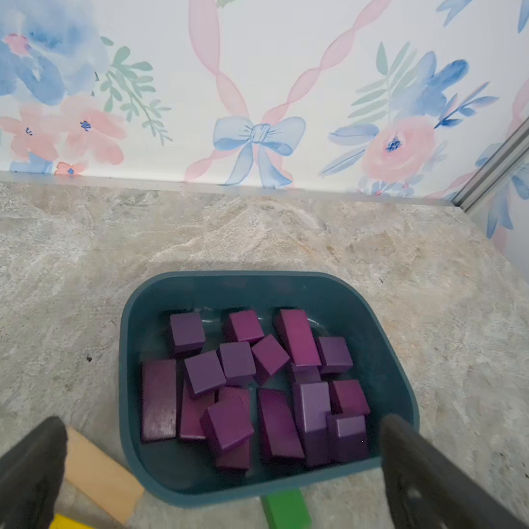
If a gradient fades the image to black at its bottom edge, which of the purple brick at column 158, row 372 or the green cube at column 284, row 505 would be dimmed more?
the green cube

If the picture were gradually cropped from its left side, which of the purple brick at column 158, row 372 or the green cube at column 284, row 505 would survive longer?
the green cube

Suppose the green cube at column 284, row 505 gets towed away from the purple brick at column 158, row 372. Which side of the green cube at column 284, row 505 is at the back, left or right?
left

